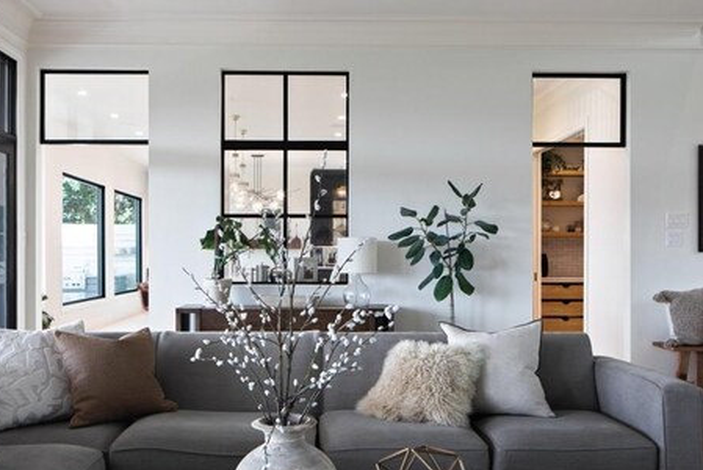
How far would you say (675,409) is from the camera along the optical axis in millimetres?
2555

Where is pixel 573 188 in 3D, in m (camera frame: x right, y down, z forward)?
(2.62, -0.54, 7.81)

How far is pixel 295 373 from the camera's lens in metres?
3.04

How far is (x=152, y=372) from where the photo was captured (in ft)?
9.61

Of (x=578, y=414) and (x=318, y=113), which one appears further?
(x=318, y=113)

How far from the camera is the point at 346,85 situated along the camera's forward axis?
17.8ft

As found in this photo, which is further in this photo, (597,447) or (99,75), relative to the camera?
(99,75)

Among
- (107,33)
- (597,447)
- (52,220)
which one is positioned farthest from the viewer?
(52,220)

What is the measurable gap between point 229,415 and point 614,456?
1591mm

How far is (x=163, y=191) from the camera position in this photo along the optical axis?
5255mm

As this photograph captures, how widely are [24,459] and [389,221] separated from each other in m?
3.64

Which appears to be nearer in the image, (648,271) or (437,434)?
(437,434)

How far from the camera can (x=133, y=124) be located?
547cm

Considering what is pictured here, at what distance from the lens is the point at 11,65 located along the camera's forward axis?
5.06 meters

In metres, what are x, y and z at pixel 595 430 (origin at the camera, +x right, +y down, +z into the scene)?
(0.99, 0.79, 2.65)

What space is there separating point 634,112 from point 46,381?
4.84 meters

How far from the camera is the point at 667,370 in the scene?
541 cm

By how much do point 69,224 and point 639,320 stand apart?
7260 mm

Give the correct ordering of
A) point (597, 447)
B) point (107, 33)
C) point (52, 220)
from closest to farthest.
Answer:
point (597, 447) → point (107, 33) → point (52, 220)

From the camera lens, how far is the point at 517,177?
5.40 m

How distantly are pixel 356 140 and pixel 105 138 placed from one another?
2065 millimetres

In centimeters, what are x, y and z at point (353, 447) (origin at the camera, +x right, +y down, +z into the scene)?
(1, 82, 249)

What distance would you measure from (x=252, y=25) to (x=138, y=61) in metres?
0.98
